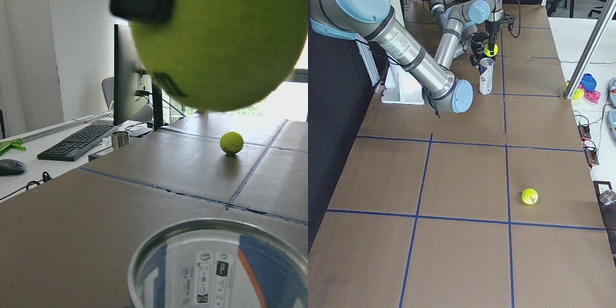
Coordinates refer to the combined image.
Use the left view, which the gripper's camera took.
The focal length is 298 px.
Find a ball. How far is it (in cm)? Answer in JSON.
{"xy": [219, 45], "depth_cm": 11.3}
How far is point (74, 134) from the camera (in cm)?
130.5
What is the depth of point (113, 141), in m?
0.962
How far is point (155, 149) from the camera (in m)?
0.895
